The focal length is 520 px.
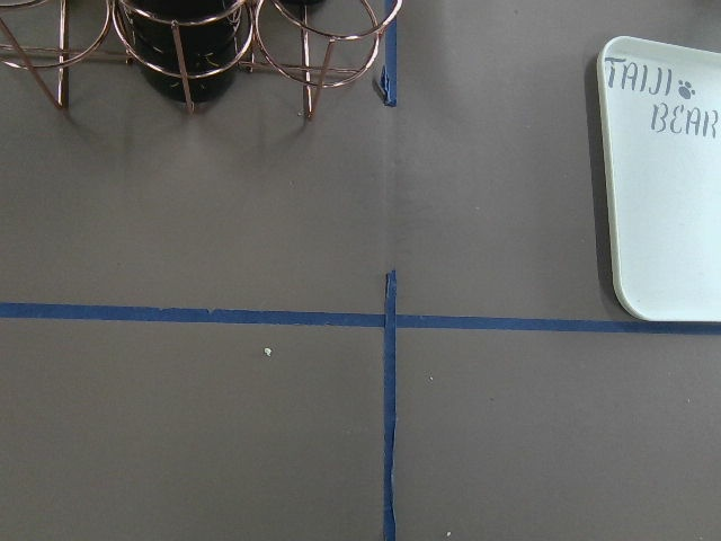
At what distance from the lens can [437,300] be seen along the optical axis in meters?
0.417

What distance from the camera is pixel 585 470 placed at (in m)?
0.430

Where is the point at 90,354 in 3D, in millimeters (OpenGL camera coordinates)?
(-180, -54, -348)

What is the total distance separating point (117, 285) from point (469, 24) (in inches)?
14.27

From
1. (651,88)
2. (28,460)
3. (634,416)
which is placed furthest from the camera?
(651,88)

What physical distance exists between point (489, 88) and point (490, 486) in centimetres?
33.1

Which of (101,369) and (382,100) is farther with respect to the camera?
(382,100)

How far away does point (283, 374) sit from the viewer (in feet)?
1.241

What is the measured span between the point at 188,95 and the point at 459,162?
0.715ft

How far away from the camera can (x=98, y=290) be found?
355 millimetres

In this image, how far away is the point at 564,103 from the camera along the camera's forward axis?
0.476m

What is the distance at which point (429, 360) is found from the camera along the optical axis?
0.409 meters

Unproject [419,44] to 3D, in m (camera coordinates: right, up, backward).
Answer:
(0.050, 0.195, -0.446)

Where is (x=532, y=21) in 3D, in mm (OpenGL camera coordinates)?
(157, 231, -480)

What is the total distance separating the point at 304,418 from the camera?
37.8 cm

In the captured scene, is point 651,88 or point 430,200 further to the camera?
point 651,88

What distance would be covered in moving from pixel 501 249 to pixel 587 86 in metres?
0.186

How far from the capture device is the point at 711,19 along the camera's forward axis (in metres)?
0.540

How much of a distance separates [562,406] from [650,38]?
37.0 centimetres

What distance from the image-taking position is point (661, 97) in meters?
0.505

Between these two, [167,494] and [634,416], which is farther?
[634,416]

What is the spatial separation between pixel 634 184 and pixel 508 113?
13.8cm

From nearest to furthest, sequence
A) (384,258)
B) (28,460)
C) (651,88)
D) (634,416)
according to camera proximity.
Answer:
(28,460) < (384,258) < (634,416) < (651,88)
